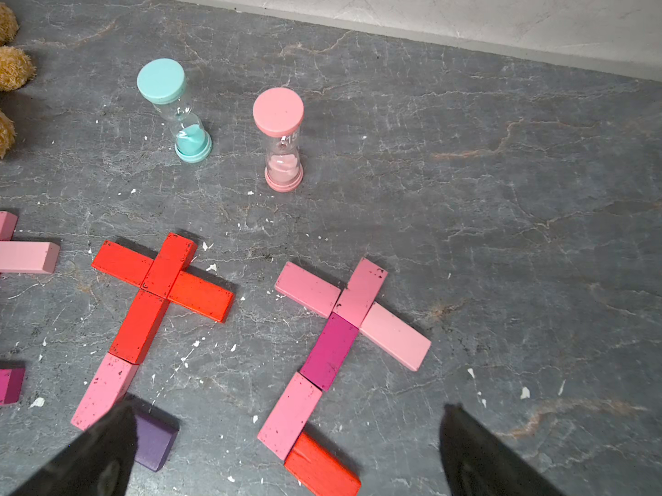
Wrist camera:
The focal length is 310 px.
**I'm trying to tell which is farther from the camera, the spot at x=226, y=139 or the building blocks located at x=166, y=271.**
I'd go with the spot at x=226, y=139.

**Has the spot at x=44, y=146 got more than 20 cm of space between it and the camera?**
yes

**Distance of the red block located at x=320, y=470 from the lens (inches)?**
10.1 in.

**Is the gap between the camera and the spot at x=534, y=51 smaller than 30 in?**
yes

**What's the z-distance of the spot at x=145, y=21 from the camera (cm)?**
It's 40.9 cm away.

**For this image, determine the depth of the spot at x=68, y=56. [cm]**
Close to 38.0 cm.

